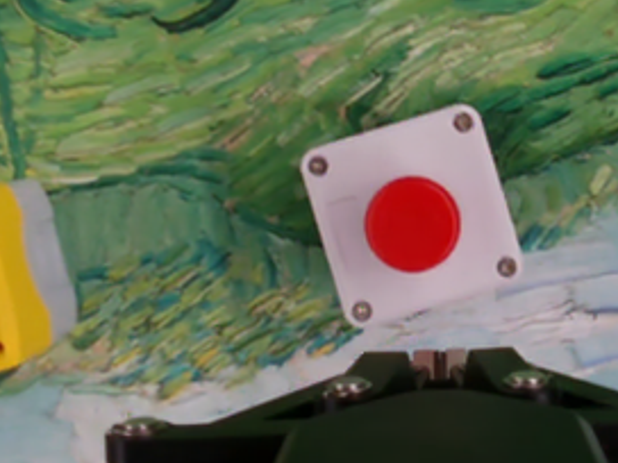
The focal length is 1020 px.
To grasp the small red button, what opening width is needed? 0.034 metres, roughly.
